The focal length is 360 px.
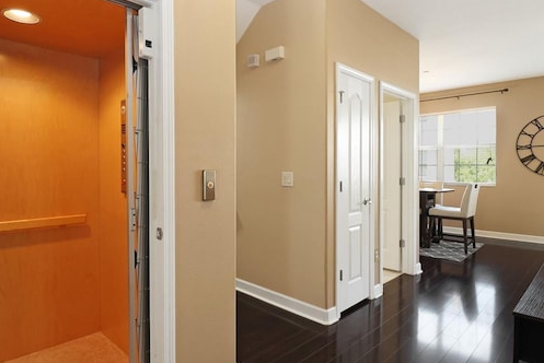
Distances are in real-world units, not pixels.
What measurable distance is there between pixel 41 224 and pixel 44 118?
0.73m

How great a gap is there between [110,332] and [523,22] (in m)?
4.88

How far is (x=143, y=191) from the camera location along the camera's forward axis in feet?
5.62

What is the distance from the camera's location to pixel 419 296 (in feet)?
11.3

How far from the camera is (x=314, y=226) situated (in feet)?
9.63

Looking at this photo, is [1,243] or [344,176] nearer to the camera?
[1,243]

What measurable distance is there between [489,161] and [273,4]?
5.20 metres

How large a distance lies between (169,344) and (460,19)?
13.1 ft

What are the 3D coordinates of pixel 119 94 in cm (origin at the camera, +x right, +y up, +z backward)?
(-102, 58, -240)

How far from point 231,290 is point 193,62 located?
1.22 m

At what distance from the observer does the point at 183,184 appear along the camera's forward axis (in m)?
1.73

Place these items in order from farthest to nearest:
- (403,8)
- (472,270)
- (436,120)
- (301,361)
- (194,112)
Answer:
(436,120) > (472,270) > (403,8) > (301,361) > (194,112)

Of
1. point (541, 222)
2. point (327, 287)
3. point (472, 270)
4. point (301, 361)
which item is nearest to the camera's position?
point (301, 361)

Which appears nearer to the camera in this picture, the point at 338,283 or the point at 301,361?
the point at 301,361

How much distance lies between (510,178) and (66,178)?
6.69 meters

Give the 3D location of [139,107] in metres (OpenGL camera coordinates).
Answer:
(-0.63, 0.35, -1.69)

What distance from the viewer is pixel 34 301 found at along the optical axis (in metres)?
2.36

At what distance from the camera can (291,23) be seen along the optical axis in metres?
3.11

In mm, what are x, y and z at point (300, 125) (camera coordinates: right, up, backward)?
(234, 469, -3042)

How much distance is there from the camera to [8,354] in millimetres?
2231

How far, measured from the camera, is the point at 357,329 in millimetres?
2732

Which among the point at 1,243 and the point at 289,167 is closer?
the point at 1,243

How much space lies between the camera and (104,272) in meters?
2.61
